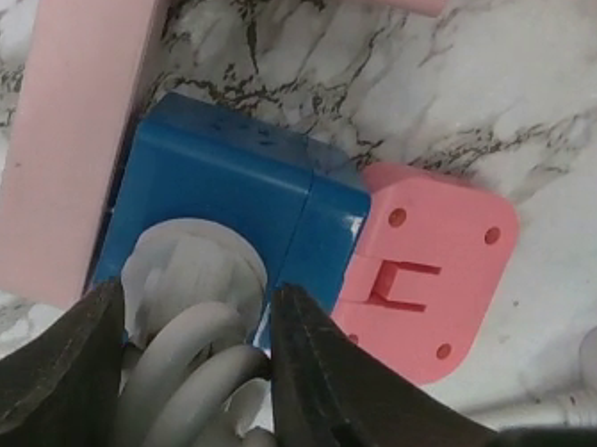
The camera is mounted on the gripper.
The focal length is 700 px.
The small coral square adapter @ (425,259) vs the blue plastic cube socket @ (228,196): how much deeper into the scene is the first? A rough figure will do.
4cm.

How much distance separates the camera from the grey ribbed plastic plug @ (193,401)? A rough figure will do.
12cm.

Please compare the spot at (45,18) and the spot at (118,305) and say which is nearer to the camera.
The spot at (118,305).

